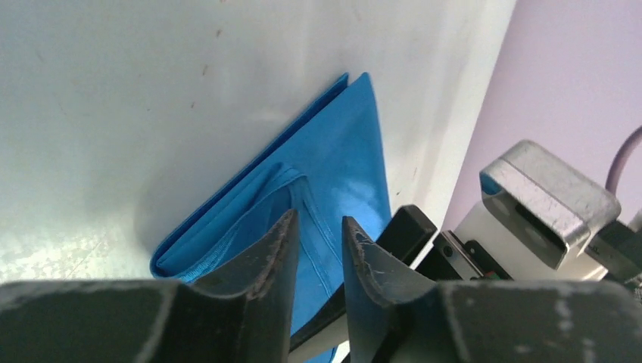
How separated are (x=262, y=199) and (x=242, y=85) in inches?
2.38

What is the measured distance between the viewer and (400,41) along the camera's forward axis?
25.8 centimetres

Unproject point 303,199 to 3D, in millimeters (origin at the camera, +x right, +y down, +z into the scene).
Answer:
(-12, 10, 209)

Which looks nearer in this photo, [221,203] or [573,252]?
[573,252]

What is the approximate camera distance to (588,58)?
557 millimetres

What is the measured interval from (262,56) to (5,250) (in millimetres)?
116

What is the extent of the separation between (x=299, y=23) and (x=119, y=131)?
99 mm

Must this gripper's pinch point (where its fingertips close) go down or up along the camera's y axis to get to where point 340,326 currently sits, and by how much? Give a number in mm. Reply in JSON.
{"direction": "down", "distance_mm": 63}

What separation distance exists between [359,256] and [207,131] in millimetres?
88

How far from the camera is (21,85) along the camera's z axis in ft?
0.283

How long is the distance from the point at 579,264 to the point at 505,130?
0.615 meters

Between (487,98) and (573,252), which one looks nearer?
(573,252)

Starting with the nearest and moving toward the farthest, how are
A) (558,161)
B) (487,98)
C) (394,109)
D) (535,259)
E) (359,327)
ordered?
(359,327), (558,161), (535,259), (394,109), (487,98)

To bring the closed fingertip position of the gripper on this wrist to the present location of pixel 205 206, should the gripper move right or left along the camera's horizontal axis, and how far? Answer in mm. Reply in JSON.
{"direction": "left", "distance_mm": 54}

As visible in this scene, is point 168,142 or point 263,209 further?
point 263,209

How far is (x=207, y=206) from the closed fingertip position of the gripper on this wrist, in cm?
5.4

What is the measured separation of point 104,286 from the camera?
3.4cm

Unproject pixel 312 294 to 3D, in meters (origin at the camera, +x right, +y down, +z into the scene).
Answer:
(-0.009, 0.093, 0.271)

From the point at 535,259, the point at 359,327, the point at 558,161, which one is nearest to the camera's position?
the point at 359,327

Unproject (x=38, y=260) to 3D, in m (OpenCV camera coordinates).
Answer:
(-0.091, 0.025, 0.104)

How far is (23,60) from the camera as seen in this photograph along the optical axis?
8.5 centimetres

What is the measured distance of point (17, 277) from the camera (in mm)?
101

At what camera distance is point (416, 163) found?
412 millimetres

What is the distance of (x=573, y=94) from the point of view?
58.1 cm

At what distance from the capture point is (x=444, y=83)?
15.40 inches

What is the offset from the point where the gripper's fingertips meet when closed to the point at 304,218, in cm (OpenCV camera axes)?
(-1.1, 0.6, 7.1)

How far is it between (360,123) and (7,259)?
7.16 inches
